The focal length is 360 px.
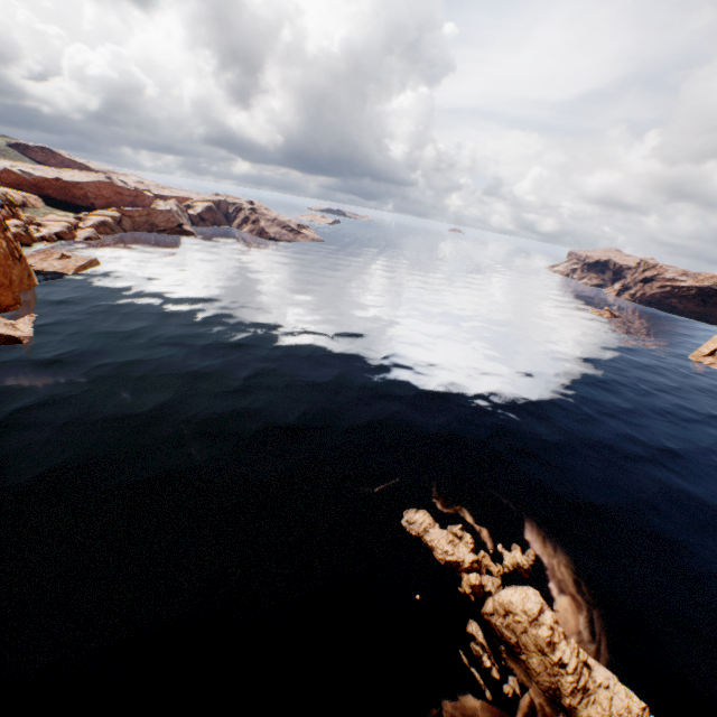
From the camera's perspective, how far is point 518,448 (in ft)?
125

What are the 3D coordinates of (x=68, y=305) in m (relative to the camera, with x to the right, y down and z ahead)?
(-42.38, -7.79, 52.47)

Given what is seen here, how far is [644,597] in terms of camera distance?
80.9ft

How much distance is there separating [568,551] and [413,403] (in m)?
20.6

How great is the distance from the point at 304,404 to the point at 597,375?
170ft

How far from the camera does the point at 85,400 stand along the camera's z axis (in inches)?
1334

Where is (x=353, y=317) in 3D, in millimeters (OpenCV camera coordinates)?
(-957, -7763, 68062)

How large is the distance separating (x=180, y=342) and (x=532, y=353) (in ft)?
193

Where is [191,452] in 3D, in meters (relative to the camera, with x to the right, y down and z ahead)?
(-14.07, 7.86, 30.12)

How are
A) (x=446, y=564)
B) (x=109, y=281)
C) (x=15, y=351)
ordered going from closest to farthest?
1. (x=446, y=564)
2. (x=15, y=351)
3. (x=109, y=281)

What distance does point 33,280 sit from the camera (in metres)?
56.2

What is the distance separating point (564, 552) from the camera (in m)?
27.0

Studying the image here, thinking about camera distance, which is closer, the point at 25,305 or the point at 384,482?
the point at 384,482

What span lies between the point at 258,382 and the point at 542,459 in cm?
3201

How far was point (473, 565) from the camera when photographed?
24172 millimetres

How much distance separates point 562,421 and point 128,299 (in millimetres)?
66638

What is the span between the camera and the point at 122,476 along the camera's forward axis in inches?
1053

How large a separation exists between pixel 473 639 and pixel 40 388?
41759mm

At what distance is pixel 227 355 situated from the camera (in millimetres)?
46438

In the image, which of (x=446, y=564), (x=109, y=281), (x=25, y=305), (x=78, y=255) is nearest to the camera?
(x=446, y=564)

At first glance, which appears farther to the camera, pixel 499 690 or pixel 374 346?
pixel 374 346

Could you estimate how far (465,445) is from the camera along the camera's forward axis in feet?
122

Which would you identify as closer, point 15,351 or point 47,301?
point 15,351
